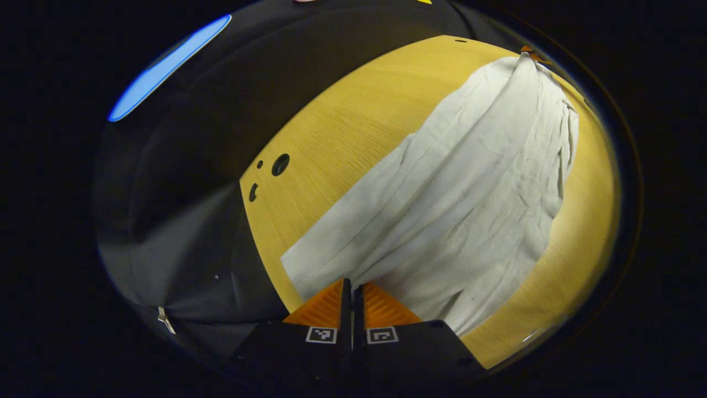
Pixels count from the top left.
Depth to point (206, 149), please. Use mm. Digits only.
275
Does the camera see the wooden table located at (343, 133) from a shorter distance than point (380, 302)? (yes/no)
no
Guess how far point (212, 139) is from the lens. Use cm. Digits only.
27.1
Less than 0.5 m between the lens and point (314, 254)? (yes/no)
yes
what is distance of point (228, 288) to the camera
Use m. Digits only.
0.369
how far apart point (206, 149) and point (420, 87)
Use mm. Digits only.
476
